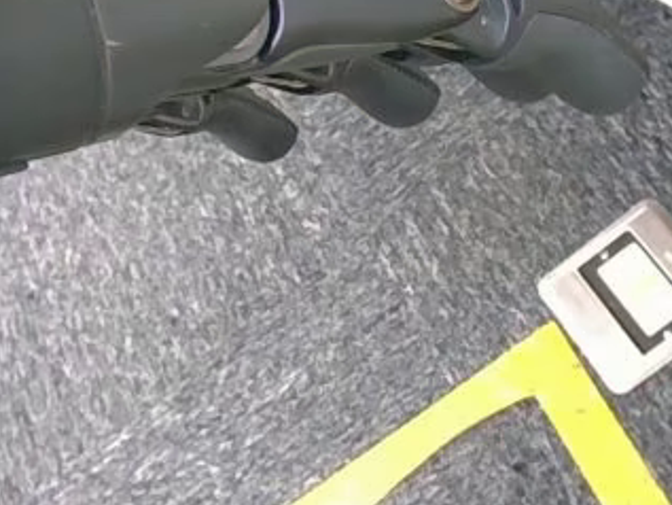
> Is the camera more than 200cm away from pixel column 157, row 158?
No
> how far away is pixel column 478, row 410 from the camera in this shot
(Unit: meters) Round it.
The estimated depth of pixel column 478, row 410 from the camera is 0.74m.
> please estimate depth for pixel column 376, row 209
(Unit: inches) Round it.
From where the picture was taken, pixel column 376, row 209 is about 34in away.
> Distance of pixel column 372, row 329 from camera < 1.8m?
Yes
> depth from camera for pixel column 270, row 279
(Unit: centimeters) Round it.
From where the picture was taken, pixel column 270, row 279 is about 88cm away.
